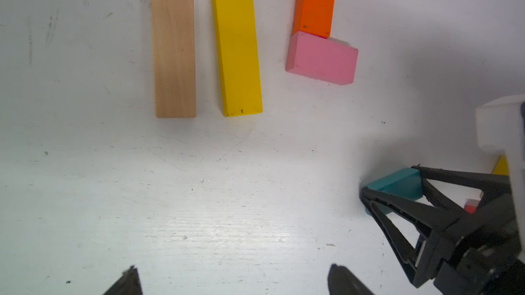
left/right distance from the fingertips to the yellow block @ column 237, row 49
Answer in a sentence.
Answer: Taken left-right from the claw, the yellow block @ column 237, row 49 is located 2 mm to the left.
The tan block @ column 175, row 48 closer than 70 mm to the fingertips?
Answer: no
With 60 mm more along my pointing direction, would I still be short of the yellow block @ column 237, row 49?
Answer: yes
